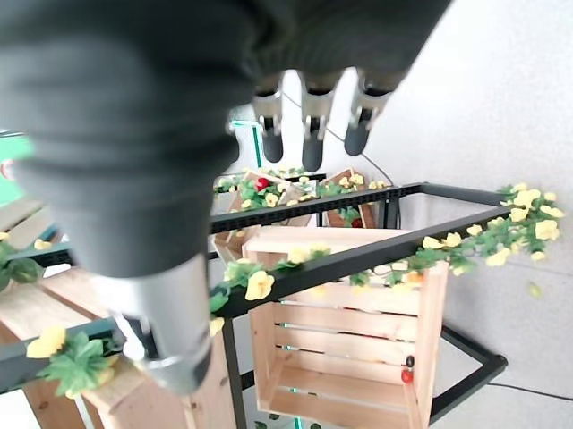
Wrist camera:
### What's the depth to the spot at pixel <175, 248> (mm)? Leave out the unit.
65

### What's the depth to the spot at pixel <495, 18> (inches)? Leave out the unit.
28.5

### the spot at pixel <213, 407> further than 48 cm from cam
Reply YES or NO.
NO

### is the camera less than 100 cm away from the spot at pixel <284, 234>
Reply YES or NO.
YES

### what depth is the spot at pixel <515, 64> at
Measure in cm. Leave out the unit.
70.8

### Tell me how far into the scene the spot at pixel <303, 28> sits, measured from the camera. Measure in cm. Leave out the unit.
6.8

